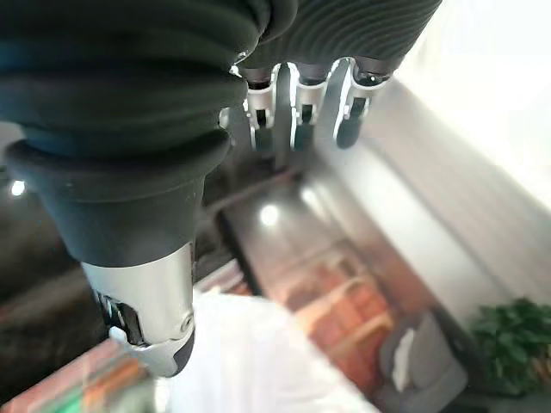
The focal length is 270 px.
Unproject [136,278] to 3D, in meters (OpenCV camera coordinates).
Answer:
(-0.033, 0.015, 0.071)

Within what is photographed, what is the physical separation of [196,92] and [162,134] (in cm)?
1.1

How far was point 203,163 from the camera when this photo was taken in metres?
0.064

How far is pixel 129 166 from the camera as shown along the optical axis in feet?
0.179

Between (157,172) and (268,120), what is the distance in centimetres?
12.7

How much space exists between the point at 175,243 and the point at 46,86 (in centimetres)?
4.1

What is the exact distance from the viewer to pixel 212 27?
0.049 meters

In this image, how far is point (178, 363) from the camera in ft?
0.292

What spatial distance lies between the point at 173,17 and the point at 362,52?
0.227 feet

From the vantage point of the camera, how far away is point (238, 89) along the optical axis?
0.064 metres

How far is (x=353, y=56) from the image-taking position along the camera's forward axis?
9.2 centimetres

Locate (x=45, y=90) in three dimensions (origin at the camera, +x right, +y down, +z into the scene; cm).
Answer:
(-3.6, -2.2, 4.5)

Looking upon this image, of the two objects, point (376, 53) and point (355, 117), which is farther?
point (355, 117)

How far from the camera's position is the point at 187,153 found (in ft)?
0.198

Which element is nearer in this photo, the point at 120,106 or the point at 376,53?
the point at 120,106

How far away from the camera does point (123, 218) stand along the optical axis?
2.40 inches

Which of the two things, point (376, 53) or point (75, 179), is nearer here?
point (75, 179)

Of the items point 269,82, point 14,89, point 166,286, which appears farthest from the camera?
point 269,82

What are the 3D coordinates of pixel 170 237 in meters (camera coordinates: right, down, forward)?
(-0.023, 0.005, 0.069)

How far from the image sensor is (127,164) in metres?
0.054

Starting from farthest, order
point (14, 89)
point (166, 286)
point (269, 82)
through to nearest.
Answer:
point (269, 82) → point (166, 286) → point (14, 89)
